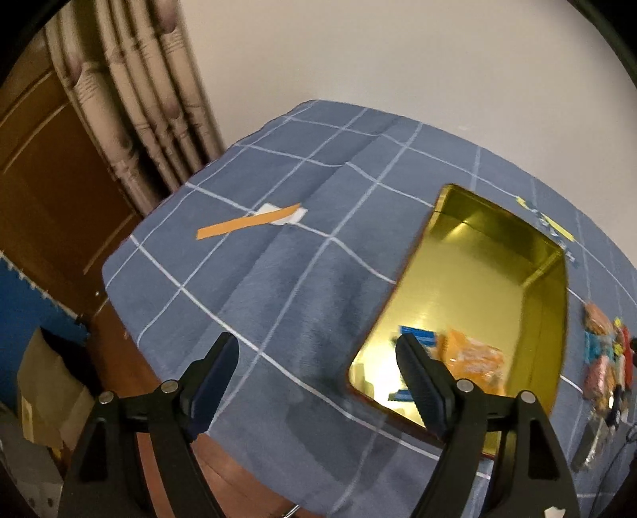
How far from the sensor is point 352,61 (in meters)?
0.373

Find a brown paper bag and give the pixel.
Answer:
(48,383)

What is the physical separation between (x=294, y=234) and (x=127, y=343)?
3.039 ft

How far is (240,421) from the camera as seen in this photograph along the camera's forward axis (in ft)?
0.559

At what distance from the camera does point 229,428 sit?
167 mm

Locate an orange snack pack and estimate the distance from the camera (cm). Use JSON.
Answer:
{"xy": [474, 355], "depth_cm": 16.4}

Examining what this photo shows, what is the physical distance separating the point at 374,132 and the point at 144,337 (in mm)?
471

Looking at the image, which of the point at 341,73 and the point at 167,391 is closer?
the point at 167,391

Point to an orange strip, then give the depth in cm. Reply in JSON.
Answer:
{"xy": [247, 222], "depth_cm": 28.7}

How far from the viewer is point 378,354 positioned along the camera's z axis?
195mm

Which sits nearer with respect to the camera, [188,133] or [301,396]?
[301,396]

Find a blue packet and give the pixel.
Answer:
(418, 335)

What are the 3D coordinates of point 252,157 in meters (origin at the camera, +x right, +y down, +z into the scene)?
(-0.108, -0.188, 0.367)

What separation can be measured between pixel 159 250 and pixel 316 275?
0.725 ft

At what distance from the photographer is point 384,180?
0.309 meters

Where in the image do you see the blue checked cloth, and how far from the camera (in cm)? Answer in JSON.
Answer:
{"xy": [279, 279], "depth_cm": 22.5}

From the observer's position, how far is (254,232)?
0.912ft

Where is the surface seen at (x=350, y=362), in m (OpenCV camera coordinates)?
(0.027, 0.074, 0.192)

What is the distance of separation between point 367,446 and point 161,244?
332 millimetres

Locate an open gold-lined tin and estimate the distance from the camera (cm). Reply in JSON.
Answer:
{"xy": [478, 279], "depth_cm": 22.3}

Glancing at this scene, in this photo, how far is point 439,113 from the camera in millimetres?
366

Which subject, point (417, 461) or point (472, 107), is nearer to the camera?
point (417, 461)

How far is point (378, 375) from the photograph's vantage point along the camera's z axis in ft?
0.611
